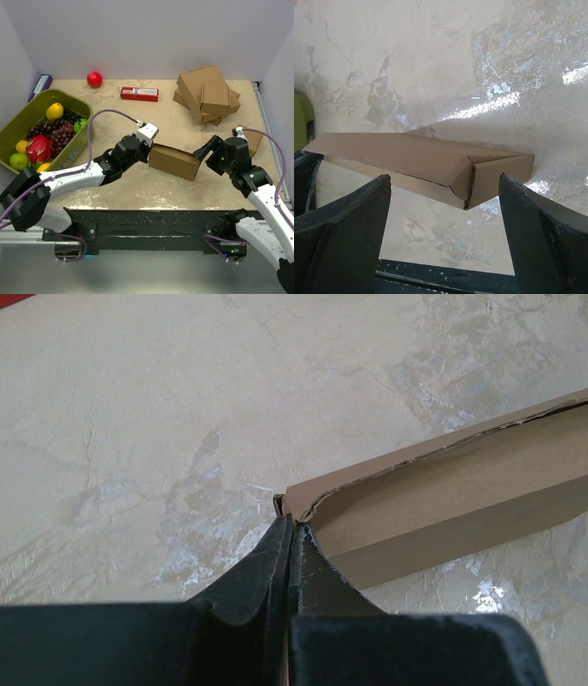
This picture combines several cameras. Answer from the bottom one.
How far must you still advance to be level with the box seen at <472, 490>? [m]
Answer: 0.014 m
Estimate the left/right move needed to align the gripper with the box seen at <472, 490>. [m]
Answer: Right 0.070 m
